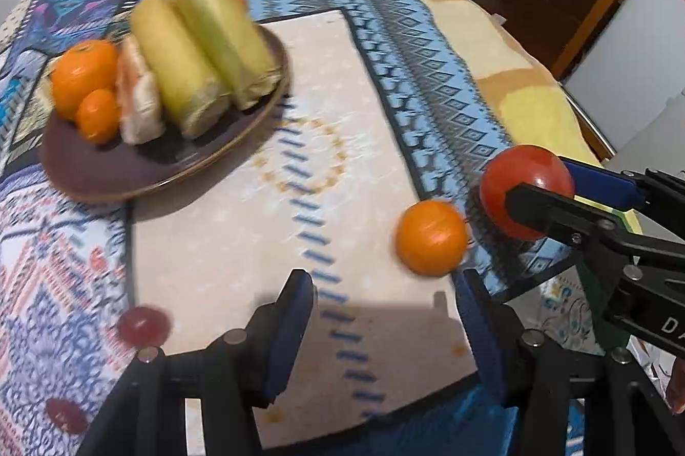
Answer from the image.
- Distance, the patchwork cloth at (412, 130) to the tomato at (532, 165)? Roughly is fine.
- About 89 millimetres, straight-line.
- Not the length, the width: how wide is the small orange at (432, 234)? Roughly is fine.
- Just about 35 millimetres.
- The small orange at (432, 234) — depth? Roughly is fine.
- I'd estimate 142 millimetres.
